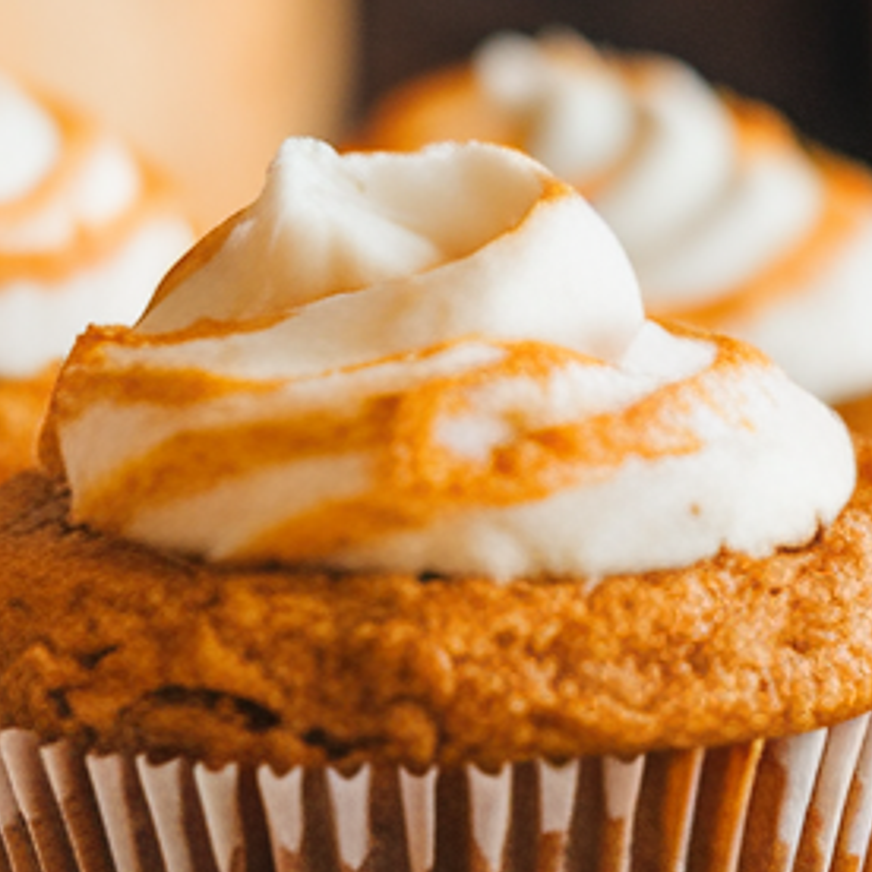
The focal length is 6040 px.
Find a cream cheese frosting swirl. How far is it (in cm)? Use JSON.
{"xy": [434, 387], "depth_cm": 39.9}
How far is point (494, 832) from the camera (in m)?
0.404
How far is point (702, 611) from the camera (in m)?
0.404
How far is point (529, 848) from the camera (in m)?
0.406
